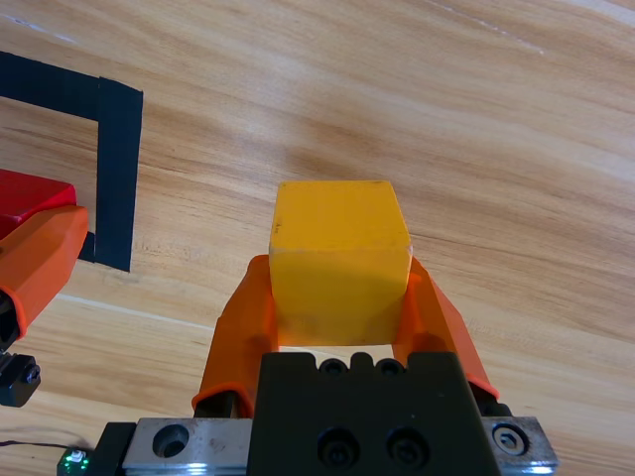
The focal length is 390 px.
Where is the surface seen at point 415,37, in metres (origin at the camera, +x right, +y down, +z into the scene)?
(0.042, -0.090, 0.166)

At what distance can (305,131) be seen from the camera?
18.5 cm

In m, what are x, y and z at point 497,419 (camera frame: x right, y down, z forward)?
(0.037, 0.035, 0.078)

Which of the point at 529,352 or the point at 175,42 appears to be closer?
the point at 175,42

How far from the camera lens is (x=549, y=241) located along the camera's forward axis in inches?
8.35

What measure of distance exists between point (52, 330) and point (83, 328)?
21mm

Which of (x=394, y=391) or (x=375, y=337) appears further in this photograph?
(x=375, y=337)

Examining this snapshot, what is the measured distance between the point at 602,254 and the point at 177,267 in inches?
9.48

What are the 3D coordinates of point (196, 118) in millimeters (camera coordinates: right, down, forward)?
(-57, -60, 183)

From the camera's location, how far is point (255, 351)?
0.099 meters

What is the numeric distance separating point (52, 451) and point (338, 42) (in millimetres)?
361

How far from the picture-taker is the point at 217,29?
0.165 metres

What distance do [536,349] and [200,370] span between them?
8.71 inches

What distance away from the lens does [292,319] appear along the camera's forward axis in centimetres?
12.3

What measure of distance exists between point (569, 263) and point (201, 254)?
208mm

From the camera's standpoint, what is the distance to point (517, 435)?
0.253 feet

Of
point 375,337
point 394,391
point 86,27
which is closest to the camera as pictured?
point 394,391

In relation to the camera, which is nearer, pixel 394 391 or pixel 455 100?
pixel 394 391

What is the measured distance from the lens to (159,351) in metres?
0.253

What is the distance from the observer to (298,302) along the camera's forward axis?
0.119 meters

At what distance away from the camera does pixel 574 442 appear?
29.6 centimetres

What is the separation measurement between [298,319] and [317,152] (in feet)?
0.317

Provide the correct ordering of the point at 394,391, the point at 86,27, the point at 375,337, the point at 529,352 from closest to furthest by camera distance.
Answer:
the point at 394,391, the point at 375,337, the point at 86,27, the point at 529,352
